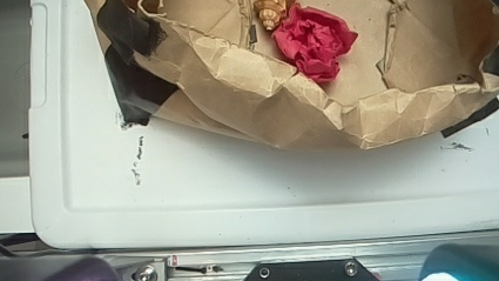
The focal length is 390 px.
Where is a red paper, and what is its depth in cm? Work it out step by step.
Position in the image: (312, 38)
Opposite edges: (286, 20), (338, 57)
Size in the image = sqrt((338 - 286)**2 + (57 - 20)**2) = 64 px
True size ~ 4.5 cm
Depth = focal length * true size / size in the image = 390 * 4.5 / 64 = 27.4 cm
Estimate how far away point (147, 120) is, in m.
0.294
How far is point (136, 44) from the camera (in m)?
0.191
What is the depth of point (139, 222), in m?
0.288
